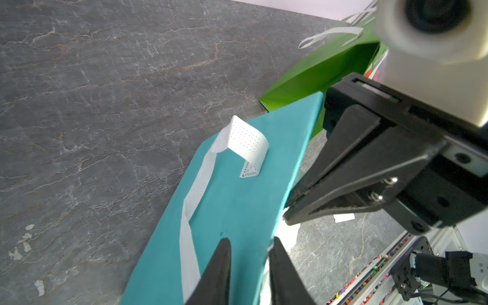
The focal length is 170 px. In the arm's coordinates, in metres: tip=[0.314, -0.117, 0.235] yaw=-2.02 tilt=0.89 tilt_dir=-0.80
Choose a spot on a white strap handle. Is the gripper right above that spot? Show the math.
White strap handle: pixel (248, 142)
Spot straight below the gripper: (246, 247)
Offset right in the image ≈ 0.003 m
Offset up in the image ≈ 0.060 m
Image right, in the arm's axes = (cos(yaw), sin(yaw)) = (cos(-2.02), sin(-2.02)) = (-0.434, -0.901)
Image up, in the arm's axes = (-sin(yaw), cos(yaw)) = (0.901, -0.434)
Move = offset right · image right + offset up · image up = 0.003 · (-0.434, -0.901) + 0.060 · (0.901, -0.434) = (0.053, -0.029) m
New position = tip + move = (0.314, -0.117) + (0.053, -0.029) = (0.367, -0.146) m
Length of the move = √(0.053² + (-0.029)²) = 0.060 m
Lined up (within 0.02 m)? 0.060 ≥ 0.02, so no
